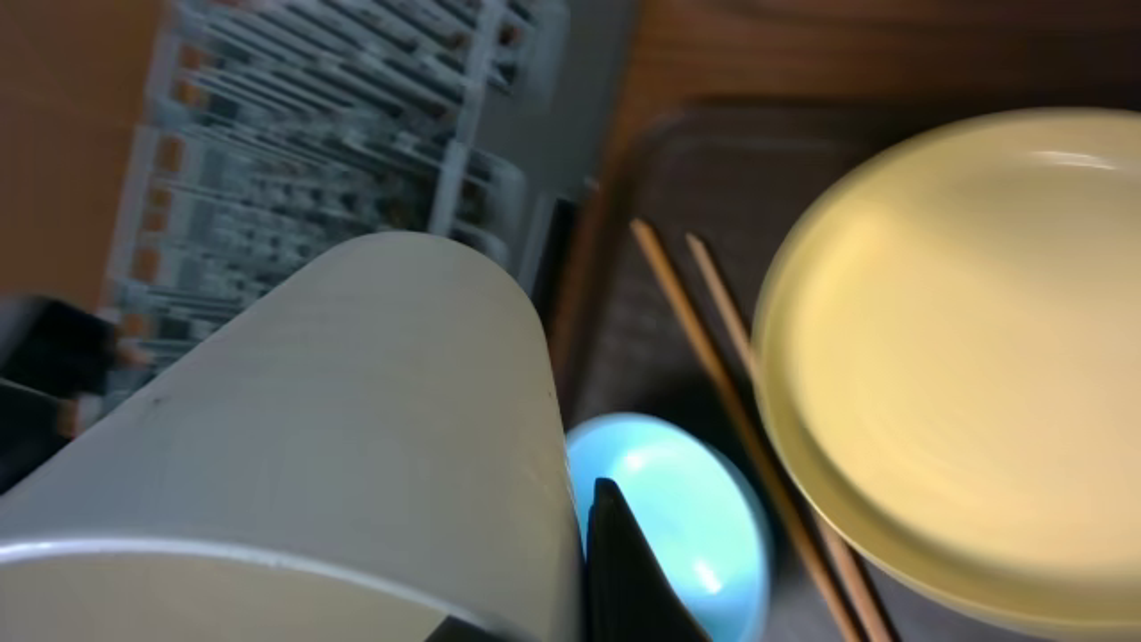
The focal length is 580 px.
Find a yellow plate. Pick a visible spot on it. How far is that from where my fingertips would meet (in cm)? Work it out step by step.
Where the fingertips would meet: pixel (563, 531), depth ≈ 9.5 cm
Yellow plate: pixel (949, 332), depth ≈ 24.1 cm
Ahead = object depth − fingertip depth = 24.1 − 9.5 = 14.6 cm
Right of the fingertips ≈ 16.1 cm
Down from the fingertips ≈ -2.9 cm
Distance = √(ahead² + right² + down²) = √(14.6² + 16.1² + (-2.9)²) = 21.9 cm
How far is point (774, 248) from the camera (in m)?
0.291
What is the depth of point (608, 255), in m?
0.350
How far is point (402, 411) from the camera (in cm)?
7.5
